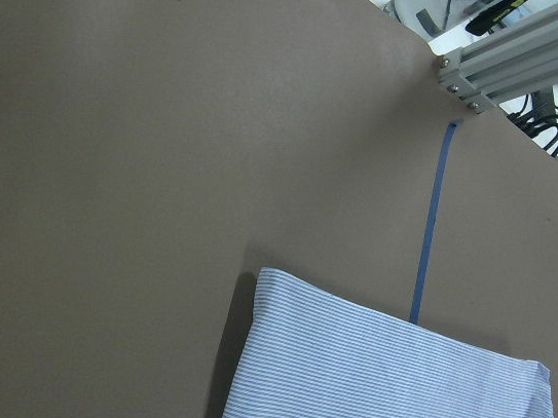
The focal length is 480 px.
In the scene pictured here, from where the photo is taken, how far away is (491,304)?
474 millimetres

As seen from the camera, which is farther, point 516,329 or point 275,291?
point 516,329

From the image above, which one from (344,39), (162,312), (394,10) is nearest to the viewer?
(162,312)

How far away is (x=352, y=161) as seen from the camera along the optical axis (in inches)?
15.61

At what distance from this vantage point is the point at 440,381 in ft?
1.35

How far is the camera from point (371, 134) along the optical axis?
413mm

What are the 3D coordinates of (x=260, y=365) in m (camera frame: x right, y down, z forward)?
(-0.012, 0.101, 0.309)

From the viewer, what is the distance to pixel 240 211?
33.0 cm

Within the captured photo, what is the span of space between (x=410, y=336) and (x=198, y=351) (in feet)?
0.62

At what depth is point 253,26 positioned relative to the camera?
359 mm

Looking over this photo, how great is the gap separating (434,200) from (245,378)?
248 millimetres

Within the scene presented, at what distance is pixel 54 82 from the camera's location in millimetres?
272

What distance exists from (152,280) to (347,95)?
22.6 cm

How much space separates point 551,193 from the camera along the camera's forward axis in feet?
1.86

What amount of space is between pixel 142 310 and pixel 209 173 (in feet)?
0.33

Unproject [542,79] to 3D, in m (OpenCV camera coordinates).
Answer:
(0.231, -0.114, 0.429)

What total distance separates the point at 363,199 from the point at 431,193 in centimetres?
8.6

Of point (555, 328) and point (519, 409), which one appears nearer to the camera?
point (519, 409)

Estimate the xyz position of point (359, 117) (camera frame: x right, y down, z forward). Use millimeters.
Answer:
(68, -77, 408)

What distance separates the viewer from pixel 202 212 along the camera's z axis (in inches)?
12.35

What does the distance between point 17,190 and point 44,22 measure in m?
0.10

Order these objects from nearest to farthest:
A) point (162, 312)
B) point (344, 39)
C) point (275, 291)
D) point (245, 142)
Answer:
point (162, 312), point (275, 291), point (245, 142), point (344, 39)
